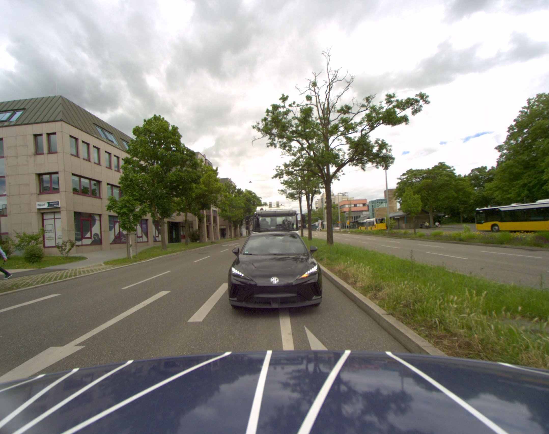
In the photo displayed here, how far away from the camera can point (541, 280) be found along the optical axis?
21.4 ft

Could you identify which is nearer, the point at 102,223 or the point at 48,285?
the point at 48,285

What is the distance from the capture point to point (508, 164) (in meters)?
27.7

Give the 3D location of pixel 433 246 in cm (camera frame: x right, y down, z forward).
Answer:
(1233, 233, 1810)

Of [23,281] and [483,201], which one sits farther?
[483,201]

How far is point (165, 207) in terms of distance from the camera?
63.2 ft

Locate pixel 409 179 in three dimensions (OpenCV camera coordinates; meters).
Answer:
(26.96, -7.20, 47.50)

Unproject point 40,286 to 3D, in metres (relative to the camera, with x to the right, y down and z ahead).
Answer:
(-8.15, 2.42, 7.72)

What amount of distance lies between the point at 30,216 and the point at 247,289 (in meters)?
25.3

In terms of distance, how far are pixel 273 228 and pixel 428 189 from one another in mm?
50512

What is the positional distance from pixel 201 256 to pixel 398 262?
12506 millimetres

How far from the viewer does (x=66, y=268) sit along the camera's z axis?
1312cm

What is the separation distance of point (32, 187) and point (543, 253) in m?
35.5

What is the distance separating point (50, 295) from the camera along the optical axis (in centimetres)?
650

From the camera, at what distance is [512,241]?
15066 millimetres

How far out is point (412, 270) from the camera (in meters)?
6.82

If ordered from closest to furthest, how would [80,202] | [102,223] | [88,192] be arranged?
[80,202] < [102,223] < [88,192]

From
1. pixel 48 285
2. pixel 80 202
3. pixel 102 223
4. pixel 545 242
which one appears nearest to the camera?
pixel 48 285

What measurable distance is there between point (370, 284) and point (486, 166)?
251ft

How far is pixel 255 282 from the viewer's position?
4034 mm

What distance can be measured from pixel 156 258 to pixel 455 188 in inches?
1991

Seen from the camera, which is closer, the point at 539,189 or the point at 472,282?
the point at 472,282

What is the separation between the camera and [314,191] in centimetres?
2242
